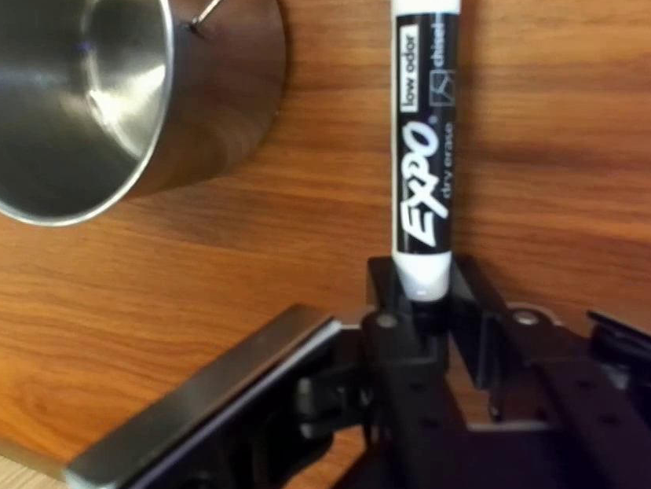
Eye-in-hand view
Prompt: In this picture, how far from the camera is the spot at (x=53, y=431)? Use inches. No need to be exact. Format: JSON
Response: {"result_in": 12}

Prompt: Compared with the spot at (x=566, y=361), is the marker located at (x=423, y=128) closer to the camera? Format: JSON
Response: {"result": false}

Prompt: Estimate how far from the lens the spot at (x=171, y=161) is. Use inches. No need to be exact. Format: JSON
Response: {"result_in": 6}

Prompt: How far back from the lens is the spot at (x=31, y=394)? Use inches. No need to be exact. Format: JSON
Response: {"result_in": 12}

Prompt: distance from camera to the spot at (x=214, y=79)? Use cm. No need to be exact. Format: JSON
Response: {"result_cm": 16}

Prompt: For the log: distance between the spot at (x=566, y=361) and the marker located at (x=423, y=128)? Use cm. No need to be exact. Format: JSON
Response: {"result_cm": 7}

